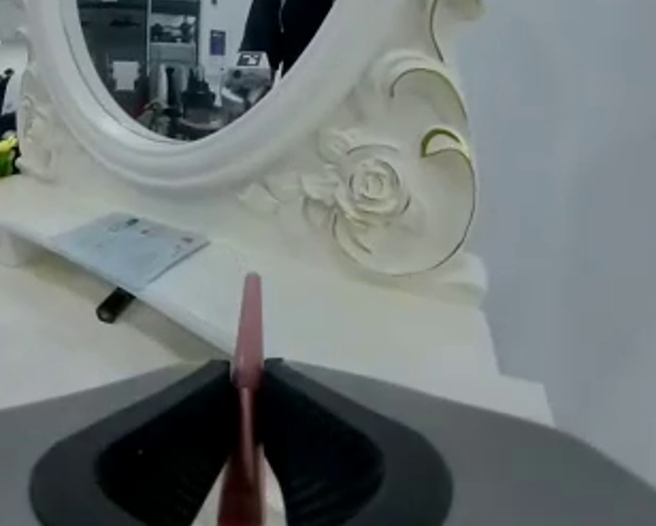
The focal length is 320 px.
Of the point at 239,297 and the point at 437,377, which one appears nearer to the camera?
the point at 437,377

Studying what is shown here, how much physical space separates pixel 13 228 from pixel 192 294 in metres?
0.27

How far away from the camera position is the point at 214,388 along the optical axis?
9.7cm

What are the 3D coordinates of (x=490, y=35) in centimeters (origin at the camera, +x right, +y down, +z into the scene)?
(13.1, -16.1, 20.2)

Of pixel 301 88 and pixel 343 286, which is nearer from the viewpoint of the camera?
pixel 301 88

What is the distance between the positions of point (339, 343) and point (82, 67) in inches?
18.87

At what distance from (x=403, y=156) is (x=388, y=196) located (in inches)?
1.38

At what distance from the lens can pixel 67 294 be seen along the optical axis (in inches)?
12.72

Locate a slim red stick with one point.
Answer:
(243,463)

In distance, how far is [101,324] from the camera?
303 mm

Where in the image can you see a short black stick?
(116, 299)

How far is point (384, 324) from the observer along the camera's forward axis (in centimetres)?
26.8

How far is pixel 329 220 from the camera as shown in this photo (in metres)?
0.29

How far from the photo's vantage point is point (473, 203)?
0.25 m

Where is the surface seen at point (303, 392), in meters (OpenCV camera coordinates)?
(-0.006, 0.038, 0.093)

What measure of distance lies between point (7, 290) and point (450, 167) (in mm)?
518

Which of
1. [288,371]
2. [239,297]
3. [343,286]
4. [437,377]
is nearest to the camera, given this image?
[288,371]

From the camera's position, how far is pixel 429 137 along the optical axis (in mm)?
245

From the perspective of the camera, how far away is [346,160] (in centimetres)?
26.4
